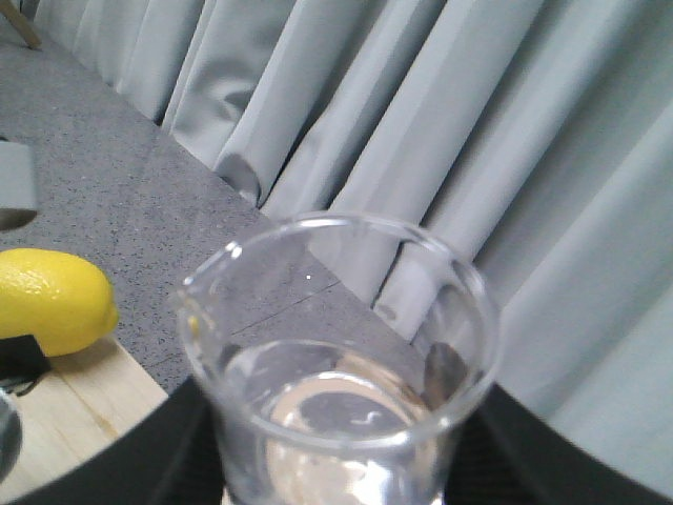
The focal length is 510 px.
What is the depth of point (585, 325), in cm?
52.3
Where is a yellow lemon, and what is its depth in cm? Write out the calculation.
Pixel: (57, 297)
Opposite edges: (58, 251), (58, 355)
Apparent size = 355 - 251 = 104 px
Real size: about 6.3 cm
Depth = focal length * real size / apparent size = 510 * 6.3 / 104 = 30.9 cm
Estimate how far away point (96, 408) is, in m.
0.321
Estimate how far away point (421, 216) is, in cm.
59.3
